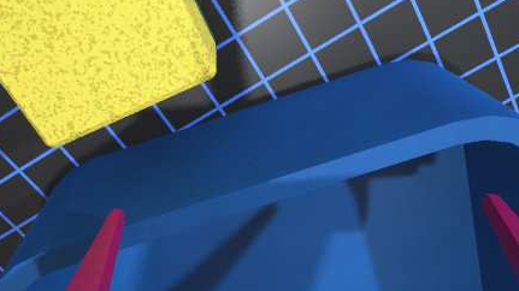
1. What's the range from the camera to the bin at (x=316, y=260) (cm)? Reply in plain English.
It's roughly 19.6 centimeters from the lens.
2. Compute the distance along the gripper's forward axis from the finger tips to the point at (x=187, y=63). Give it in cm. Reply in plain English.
About 2.7 centimeters, forward only.
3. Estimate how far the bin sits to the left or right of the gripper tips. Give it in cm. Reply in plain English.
1.7 centimeters right, more or less.
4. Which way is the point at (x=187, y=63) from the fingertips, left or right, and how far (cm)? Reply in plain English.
3.1 centimeters left or so.
